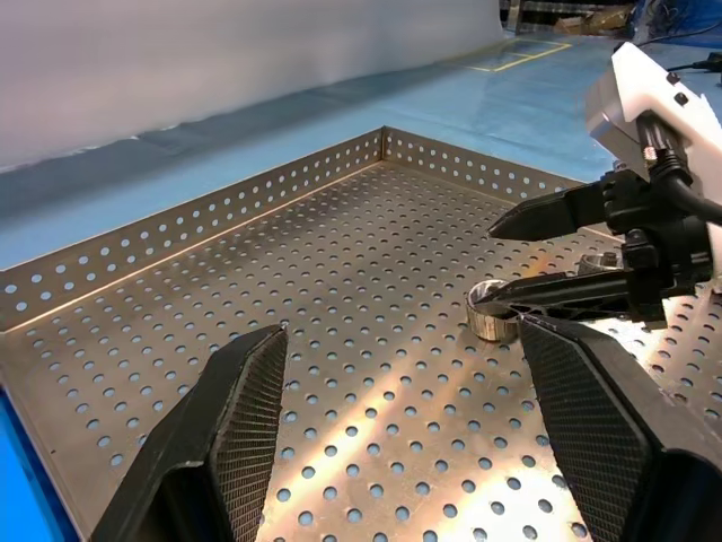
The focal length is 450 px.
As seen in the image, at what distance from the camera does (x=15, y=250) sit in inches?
13.76

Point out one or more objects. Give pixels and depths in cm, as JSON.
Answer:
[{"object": "roller", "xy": [492, 312], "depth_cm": 26.3}]

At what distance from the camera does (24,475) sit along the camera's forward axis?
0.20 meters

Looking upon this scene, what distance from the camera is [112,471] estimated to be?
200mm

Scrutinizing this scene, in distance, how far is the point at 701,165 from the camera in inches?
6.84

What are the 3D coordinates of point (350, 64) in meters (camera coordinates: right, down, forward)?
(-0.021, -0.373, 0.791)

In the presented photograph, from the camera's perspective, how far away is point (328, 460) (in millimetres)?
206

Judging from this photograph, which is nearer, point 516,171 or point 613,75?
point 613,75

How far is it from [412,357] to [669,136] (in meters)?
0.16

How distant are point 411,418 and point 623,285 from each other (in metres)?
0.12

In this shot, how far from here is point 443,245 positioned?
34.9 cm

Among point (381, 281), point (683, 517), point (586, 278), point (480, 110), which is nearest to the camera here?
point (683, 517)

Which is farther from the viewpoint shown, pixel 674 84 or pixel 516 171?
pixel 516 171

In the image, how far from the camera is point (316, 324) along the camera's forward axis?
0.910ft

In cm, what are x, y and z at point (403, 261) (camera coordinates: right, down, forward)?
(3.1, -0.9, 33.2)

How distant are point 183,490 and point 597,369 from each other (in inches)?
2.61

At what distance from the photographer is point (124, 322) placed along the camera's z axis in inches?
10.93

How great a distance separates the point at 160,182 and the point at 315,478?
0.36 metres
